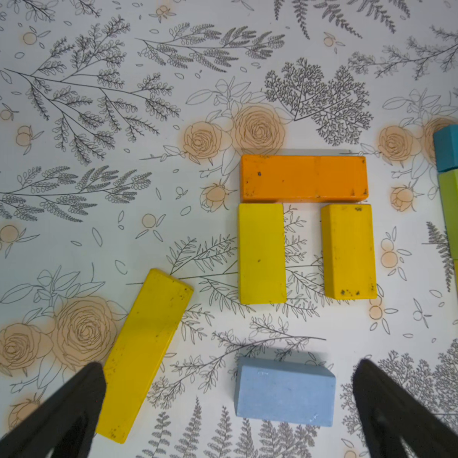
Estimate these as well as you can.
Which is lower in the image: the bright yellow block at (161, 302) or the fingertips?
the fingertips
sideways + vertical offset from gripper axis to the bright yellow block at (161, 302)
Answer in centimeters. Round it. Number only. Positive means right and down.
-4, +2
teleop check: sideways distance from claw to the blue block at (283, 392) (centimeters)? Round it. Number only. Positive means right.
+4
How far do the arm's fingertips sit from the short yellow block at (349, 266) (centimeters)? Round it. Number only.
11
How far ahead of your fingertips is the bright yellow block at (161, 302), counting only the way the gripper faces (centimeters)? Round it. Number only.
6
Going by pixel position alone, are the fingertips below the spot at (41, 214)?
yes
